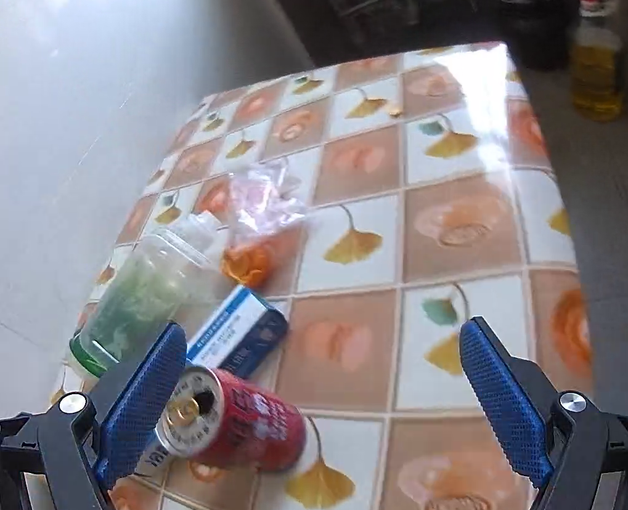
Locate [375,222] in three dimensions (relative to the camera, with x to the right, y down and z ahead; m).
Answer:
(0.053, -0.028, 0.327)

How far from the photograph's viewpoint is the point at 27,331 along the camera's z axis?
0.434 meters

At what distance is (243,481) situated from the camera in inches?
9.77

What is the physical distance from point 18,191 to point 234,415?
49.5 cm

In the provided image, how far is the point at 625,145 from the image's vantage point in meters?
0.673

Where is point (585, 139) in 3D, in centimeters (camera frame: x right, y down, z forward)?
(68.9, -28.0, 74.9)

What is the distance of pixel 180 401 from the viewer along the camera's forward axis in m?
0.205

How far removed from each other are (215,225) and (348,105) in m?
0.224

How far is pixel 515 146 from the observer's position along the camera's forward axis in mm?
294

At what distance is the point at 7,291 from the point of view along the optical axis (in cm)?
41.0

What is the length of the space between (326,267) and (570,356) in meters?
0.208

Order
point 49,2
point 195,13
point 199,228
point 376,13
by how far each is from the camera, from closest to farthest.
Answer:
1. point 199,228
2. point 49,2
3. point 195,13
4. point 376,13

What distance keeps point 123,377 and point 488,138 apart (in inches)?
13.39

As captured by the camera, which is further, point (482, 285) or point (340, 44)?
point (340, 44)

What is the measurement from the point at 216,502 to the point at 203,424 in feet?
0.385

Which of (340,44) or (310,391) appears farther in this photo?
(340,44)

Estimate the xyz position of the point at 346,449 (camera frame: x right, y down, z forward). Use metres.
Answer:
(0.021, 0.132, 0.231)

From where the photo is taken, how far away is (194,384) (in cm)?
20.9

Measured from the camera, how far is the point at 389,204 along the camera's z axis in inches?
13.00

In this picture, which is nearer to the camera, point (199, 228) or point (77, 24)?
point (199, 228)

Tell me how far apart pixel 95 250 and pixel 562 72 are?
1299mm

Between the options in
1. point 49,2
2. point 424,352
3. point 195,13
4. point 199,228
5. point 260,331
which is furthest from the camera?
point 195,13

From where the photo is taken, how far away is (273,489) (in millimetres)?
235
